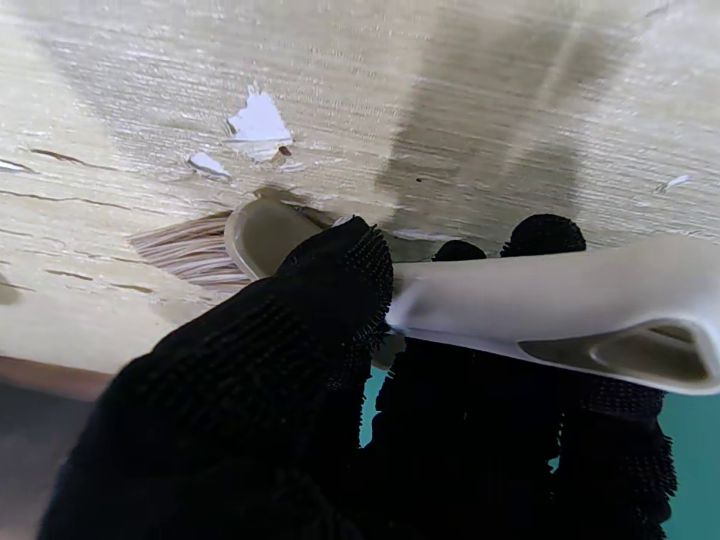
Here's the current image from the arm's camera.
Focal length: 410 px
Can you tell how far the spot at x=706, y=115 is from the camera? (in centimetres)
7.4 centimetres

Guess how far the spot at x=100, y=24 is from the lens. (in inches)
3.1 inches

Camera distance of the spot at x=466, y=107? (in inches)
3.2 inches

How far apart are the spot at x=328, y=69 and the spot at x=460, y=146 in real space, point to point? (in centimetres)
3.2 centimetres

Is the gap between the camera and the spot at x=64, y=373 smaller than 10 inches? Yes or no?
no

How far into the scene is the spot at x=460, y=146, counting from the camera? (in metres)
0.090 metres

